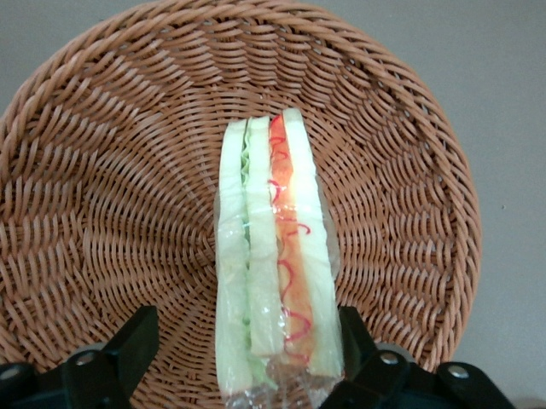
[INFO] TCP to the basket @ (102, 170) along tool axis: 0.075 metres
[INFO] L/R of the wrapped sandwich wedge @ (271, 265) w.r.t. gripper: right
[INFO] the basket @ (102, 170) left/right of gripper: left
